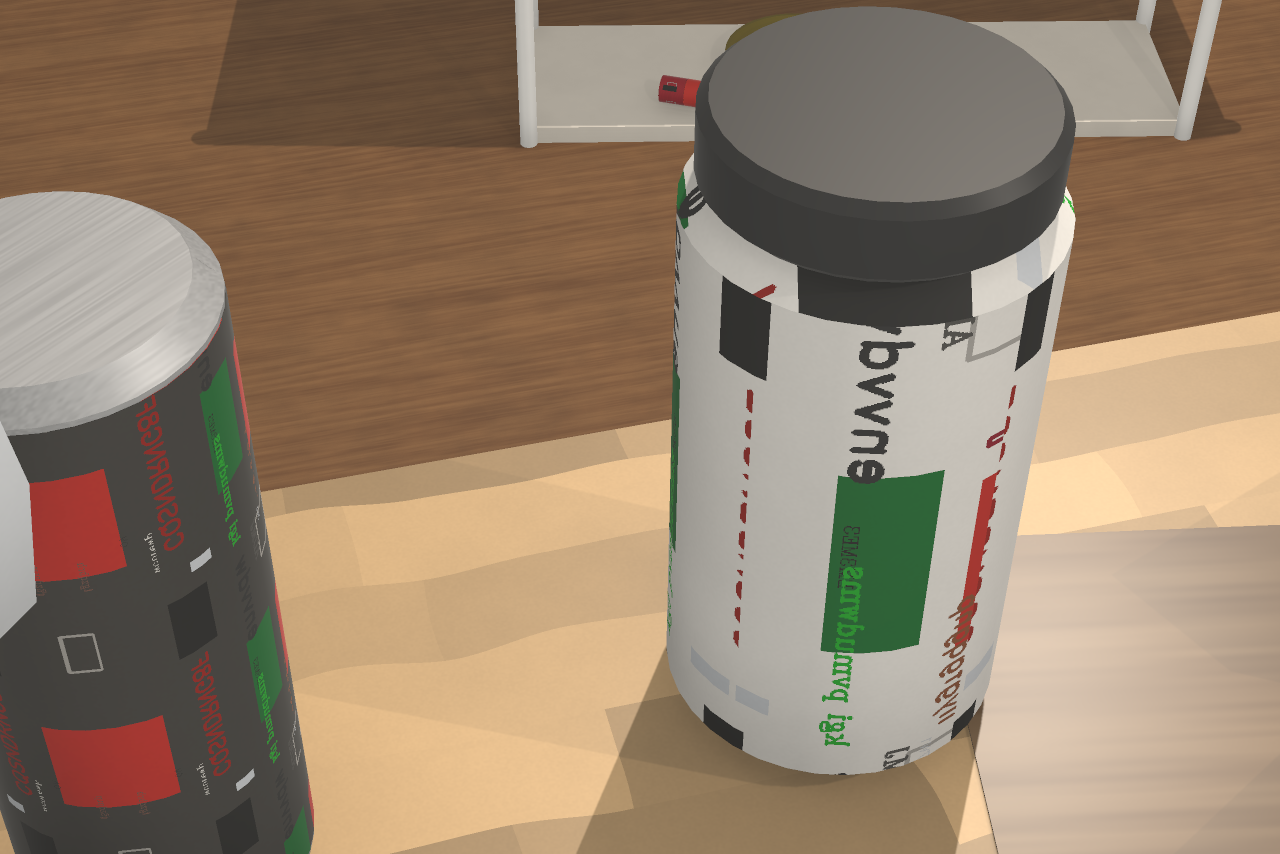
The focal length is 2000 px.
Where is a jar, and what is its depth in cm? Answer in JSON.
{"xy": [858, 377], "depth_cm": 31.3}
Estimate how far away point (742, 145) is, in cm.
30.6
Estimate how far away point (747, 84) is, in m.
0.32
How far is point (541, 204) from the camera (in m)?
1.84
